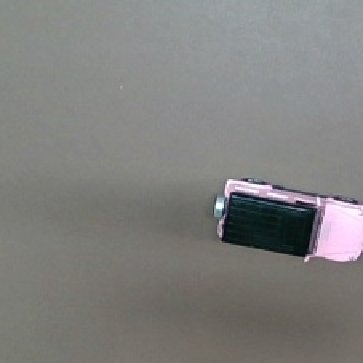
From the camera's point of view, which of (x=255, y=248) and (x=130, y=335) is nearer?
(x=255, y=248)

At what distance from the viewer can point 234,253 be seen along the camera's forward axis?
549mm

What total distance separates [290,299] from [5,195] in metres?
0.268

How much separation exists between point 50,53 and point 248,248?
237 millimetres

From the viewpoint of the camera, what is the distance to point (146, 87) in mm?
539

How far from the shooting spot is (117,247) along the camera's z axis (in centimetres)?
56.3

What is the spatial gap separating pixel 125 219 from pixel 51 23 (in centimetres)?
17.6

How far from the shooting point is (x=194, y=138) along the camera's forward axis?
54.0cm

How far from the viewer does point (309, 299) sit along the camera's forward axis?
0.545m

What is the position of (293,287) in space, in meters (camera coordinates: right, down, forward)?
(0.101, 0.095, 0.545)

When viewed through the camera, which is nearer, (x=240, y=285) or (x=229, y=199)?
(x=229, y=199)

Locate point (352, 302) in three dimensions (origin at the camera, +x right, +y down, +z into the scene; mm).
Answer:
(154, 110, 539)

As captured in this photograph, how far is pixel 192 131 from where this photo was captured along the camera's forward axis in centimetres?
53.9

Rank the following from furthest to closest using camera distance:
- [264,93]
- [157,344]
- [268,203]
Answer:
[157,344]
[264,93]
[268,203]

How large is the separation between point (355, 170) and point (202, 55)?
163mm

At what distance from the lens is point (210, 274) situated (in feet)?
1.819

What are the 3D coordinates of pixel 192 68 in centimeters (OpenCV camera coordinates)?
(1.1, -9.5, 53.2)

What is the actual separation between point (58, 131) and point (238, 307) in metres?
0.221

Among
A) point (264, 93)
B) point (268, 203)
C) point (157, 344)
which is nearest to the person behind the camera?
point (268, 203)

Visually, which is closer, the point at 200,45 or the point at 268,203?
the point at 268,203

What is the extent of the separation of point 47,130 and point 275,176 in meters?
0.201

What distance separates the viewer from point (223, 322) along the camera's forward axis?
1.833 ft

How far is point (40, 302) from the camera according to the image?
0.580 meters
